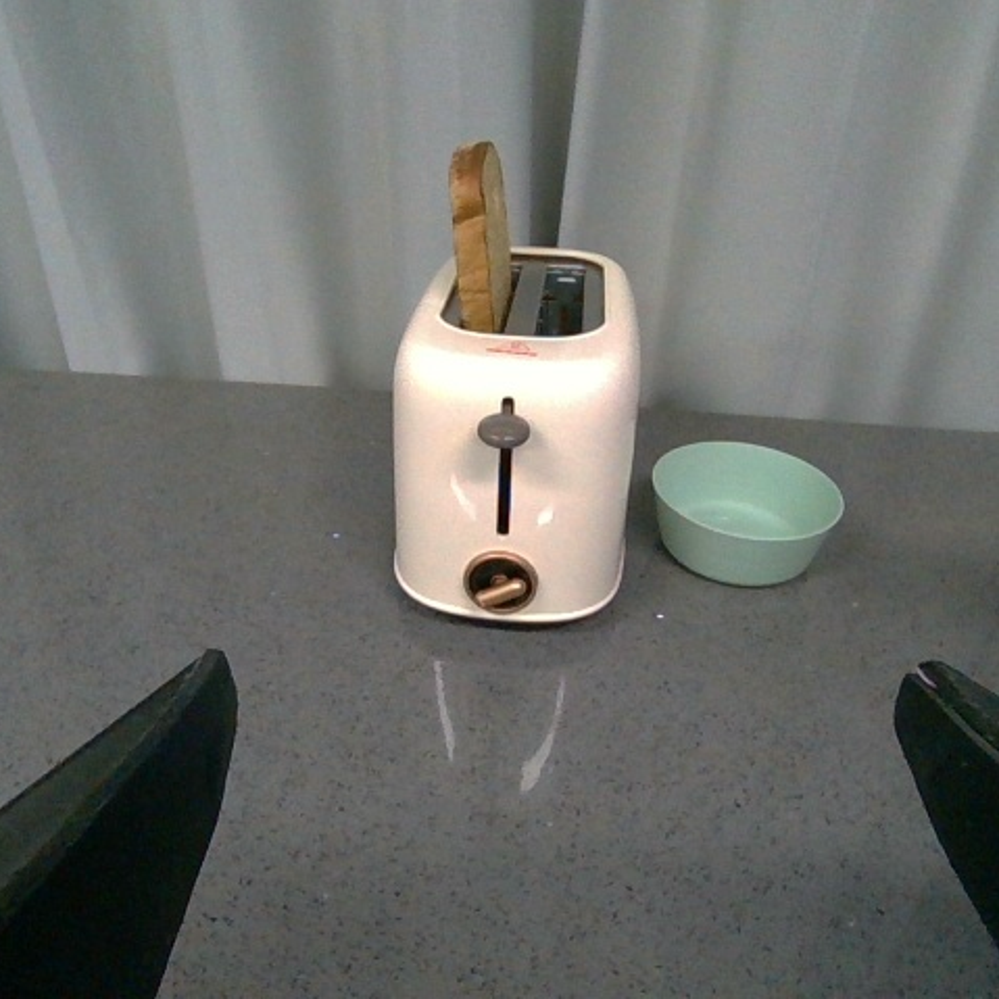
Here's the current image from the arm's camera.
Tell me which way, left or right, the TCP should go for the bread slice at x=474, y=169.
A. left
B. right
A. left
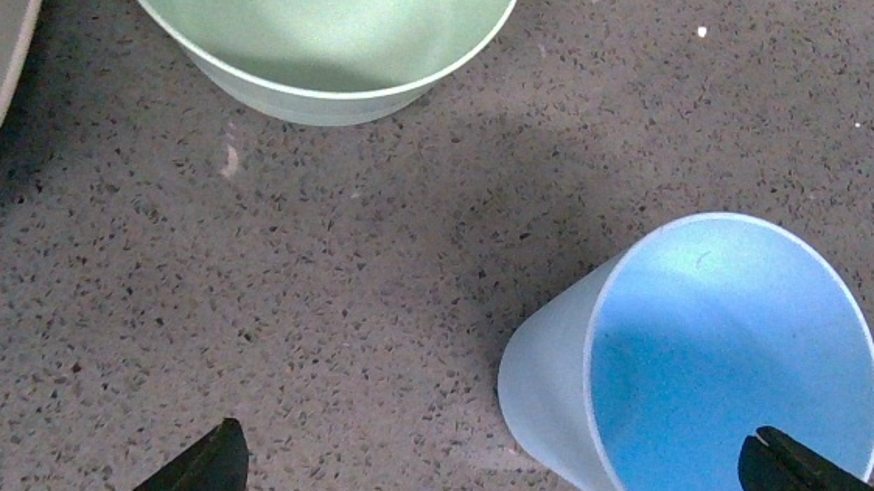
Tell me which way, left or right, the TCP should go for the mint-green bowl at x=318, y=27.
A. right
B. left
B. left
